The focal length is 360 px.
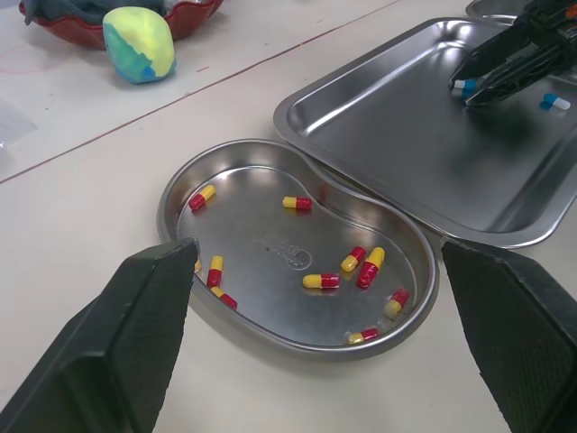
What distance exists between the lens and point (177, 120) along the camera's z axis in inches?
12.41

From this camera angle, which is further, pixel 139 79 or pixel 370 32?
pixel 370 32

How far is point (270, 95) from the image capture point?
1.115 feet

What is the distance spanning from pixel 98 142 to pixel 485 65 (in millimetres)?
356

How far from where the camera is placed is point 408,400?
0.158 m

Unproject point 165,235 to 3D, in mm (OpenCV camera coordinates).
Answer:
(-73, 10, 205)

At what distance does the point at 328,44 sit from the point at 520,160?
25.0cm

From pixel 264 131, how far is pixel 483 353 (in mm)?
252

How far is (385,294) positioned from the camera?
198 millimetres

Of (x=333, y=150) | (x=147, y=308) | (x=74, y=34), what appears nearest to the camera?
(x=147, y=308)

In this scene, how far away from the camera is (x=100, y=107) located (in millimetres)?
333

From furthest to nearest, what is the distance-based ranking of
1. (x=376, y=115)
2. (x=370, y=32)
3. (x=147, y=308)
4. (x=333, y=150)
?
(x=370, y=32), (x=376, y=115), (x=333, y=150), (x=147, y=308)

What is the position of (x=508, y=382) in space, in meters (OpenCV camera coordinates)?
(0.044, 0.033, 0.071)

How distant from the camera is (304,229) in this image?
0.766ft

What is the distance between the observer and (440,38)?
0.405 metres

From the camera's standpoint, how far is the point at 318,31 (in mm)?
439

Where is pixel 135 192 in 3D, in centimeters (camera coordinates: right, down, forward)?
(-11.2, -1.9, 25.6)

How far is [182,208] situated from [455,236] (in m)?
0.171

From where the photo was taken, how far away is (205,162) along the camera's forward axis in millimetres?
255

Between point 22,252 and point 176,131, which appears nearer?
point 22,252

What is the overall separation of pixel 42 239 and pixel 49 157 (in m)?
0.092

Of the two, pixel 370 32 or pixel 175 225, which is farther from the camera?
pixel 370 32
